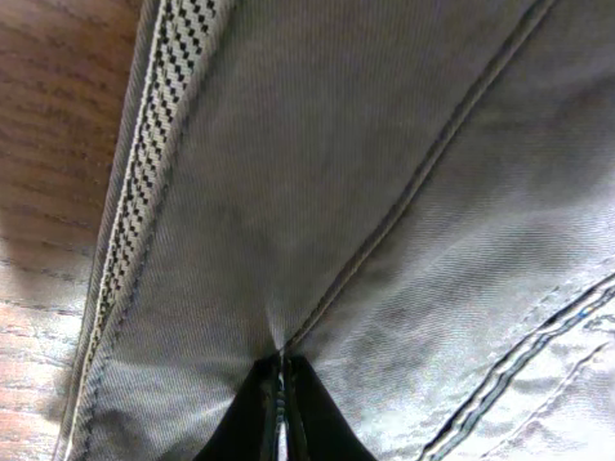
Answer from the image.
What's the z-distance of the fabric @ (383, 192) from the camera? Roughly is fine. 8 centimetres
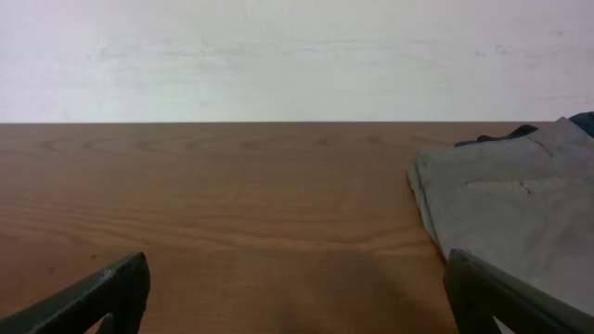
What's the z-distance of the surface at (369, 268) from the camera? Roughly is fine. 29 centimetres
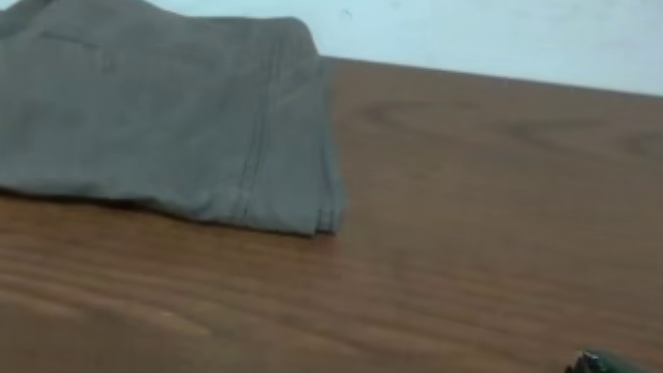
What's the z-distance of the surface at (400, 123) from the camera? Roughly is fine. 52 centimetres
